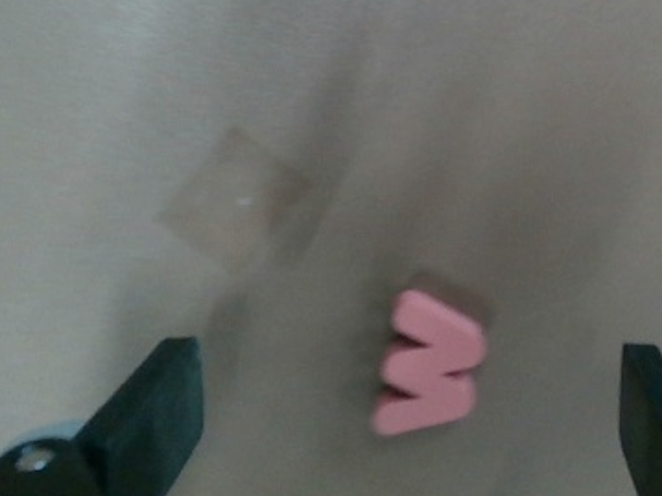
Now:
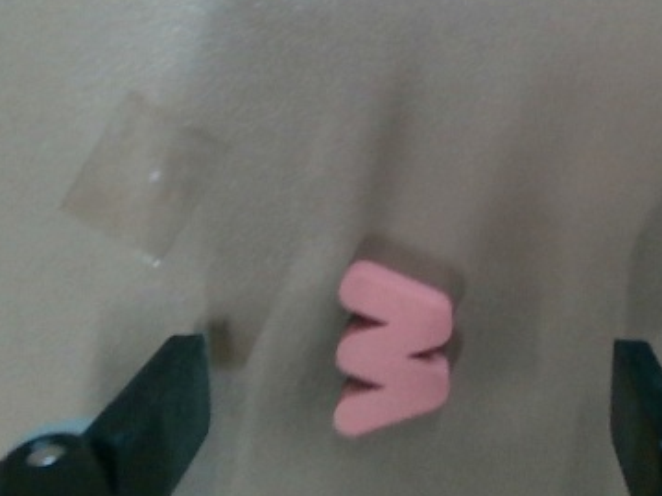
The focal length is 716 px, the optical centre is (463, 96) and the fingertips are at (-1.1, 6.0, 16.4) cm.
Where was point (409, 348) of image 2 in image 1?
[446, 367]
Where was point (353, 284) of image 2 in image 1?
[404, 310]
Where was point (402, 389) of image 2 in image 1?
[435, 400]
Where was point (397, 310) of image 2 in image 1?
[438, 335]
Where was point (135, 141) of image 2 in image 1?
[232, 169]
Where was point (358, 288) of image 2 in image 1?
[408, 314]
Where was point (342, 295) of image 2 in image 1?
[394, 319]
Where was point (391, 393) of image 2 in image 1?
[425, 403]
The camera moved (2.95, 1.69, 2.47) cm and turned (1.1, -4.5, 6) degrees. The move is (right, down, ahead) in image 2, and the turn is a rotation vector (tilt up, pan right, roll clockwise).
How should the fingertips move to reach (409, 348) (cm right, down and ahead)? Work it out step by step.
In image 1: (446, 367)
Lens distortion: small
Without the rotation = (446, 367) rotated by (-1.1, 4.5, -6) degrees = (532, 381)
Shift in x = 532 - 409 = 123 px
Pixels from centre = 532 - 463 = 69 px
Depth = (focal length · move right - pixels from centre · move ahead) / shift = (716 · 2.95 - 69 · 2.47) / 123 = (2112.2 - 170.43) / 123 = 1941.77 / 123 = 15.8 cm
Right of the camera = (x - centre x) · depth / focal length = (409 - 463) · 15.8 / 716 = -1.2 cm
Down from the camera = (y - centre y) · depth / focal length = (348 - 96) · 15.8 / 716 = 5.6 cm
Offset = (right, down, depth) - fingertips = (-1.2, 5.6, 15.8) - (-1.1, 6.0, 16.4) = (-0.1, -0.4, -0.6) cm
Between the fingers? yes
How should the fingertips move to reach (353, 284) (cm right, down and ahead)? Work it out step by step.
In image 1: (404, 310)
Lens distortion: small
Without the rotation = (404, 310) rotated by (-1.1, 4.5, -6) degrees = (484, 327)
Shift in x = 484 - 353 = 131 px
Pixels from centre = 484 - 463 = 21 px
Depth = (focal length · move right - pixels from centre · move ahead) / shift = (716 · 2.95 - 21 · 2.47) / 131 = (2112.2 - 51.87) / 131 = 2060.33 / 131 = 15.7 cm
Right of the camera = (x - centre x) · depth / focal length = (353 - 463) · 15.7 / 716 = -2.4 cm
Down from the camera = (y - centre y) · depth / focal length = (284 - 96) · 15.7 / 716 = 4.1 cm
Offset = (right, down, depth) - fingertips = (-2.4, 4.1, 15.7) - (-1.1, 6.0, 16.4) = (-1.3, -1.9, -0.7) cm
Between the fingers? no
